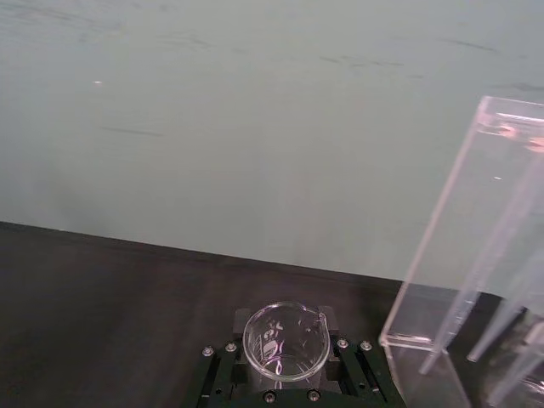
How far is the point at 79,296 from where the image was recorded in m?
0.261

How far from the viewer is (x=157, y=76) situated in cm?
59.2

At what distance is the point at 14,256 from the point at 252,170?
0.444 meters

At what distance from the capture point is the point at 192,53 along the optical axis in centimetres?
56.8

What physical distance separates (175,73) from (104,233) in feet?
1.395

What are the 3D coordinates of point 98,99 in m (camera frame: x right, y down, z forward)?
(-0.322, -0.198, 0.620)

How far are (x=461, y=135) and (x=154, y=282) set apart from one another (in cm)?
57.2

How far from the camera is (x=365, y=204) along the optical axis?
27.32 inches

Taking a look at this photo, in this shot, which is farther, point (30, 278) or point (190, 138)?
point (190, 138)

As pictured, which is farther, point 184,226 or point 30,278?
point 184,226

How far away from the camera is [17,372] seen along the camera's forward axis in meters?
0.205

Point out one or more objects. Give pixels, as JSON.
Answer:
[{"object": "tall clear acrylic stand", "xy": [446, 256]}]

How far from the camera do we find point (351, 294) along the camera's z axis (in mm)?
301

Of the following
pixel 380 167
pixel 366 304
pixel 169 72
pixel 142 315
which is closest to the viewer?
pixel 142 315

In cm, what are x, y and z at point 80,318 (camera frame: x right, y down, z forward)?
(-14.0, 8.4, 24.4)

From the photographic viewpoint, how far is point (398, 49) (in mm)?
535

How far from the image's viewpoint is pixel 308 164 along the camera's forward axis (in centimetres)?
65.8

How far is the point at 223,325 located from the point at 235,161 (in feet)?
1.471
